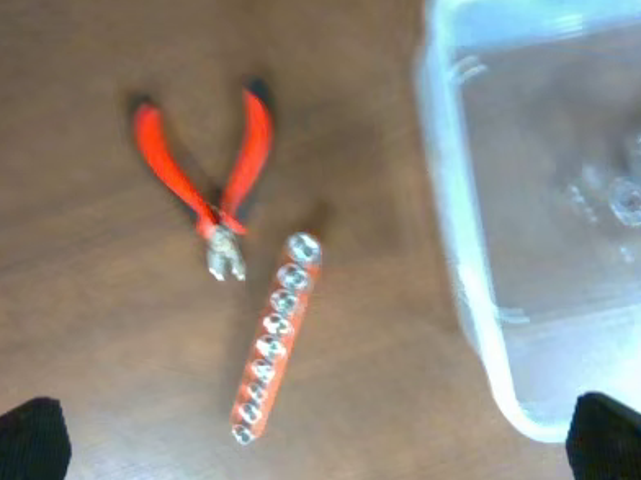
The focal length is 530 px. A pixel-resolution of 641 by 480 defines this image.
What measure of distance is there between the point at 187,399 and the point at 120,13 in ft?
0.728

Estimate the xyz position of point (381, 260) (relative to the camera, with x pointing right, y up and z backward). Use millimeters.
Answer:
(35, -12, -303)

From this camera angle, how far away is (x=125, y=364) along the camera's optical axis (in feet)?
1.015

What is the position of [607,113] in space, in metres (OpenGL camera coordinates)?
(0.160, 0.071, -0.294)

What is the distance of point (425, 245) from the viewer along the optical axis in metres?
0.302

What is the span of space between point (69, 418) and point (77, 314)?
0.208 feet

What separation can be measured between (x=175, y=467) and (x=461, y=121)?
0.261 meters

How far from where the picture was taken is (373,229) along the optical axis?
301 millimetres

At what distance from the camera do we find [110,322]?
307 mm

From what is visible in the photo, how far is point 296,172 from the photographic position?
29.9 centimetres

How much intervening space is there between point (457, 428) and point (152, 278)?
0.647ft

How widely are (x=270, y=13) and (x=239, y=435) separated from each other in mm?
235

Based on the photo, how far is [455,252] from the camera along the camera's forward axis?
302 millimetres

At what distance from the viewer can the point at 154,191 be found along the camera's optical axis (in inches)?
11.82

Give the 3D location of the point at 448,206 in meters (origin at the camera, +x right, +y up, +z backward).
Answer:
(0.072, 0.019, -0.300)

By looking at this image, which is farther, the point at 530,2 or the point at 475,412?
the point at 475,412

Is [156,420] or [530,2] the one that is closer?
[530,2]

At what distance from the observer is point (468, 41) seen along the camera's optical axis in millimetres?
292

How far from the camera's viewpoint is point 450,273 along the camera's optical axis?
0.303 meters

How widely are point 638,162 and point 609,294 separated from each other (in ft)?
0.252
